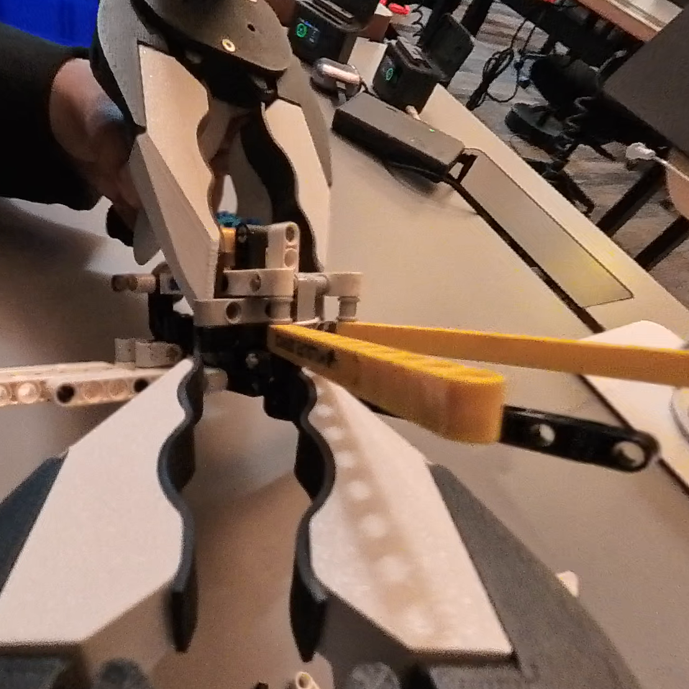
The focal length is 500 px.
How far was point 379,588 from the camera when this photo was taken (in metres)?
0.069

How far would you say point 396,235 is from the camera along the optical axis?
0.472 meters

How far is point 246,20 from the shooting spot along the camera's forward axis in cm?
22.1

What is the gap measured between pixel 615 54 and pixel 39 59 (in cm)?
184.6

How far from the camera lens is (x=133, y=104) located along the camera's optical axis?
16.4 centimetres

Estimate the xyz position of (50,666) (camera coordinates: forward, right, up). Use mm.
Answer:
(51, -35, -39)

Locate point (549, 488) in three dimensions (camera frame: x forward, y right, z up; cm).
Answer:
(33.9, 12.5, -9.4)

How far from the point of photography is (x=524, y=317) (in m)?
0.466

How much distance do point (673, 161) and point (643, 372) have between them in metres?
0.333

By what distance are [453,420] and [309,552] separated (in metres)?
0.029

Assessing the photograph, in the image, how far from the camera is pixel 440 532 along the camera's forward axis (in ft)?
0.264

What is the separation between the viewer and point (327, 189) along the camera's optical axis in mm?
218

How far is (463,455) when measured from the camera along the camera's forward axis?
32.5 cm

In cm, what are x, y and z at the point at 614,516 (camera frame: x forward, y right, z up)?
(34.6, 16.6, -11.3)

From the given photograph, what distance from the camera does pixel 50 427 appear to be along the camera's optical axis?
0.712ft
